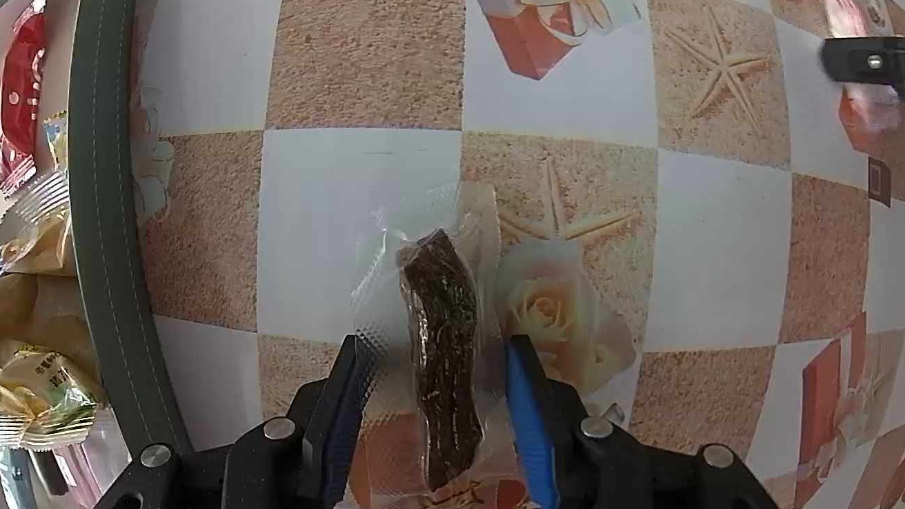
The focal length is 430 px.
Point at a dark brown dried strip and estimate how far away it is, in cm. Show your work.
Location: (445, 365)
Opposite edges: (414, 363), (475, 355)
Apparent size = √((475 − 414)² + (363 − 355)²) = 62 px
Actual size ≈ 1.7 cm
Distance = focal length × actual size / apparent size = 430 × 1.7 / 62 = 11.8 cm
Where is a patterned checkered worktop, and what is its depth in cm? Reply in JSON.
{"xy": [374, 46], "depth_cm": 12.6}
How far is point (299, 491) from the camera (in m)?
0.064
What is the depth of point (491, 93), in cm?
12.6
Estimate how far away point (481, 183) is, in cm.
12.7
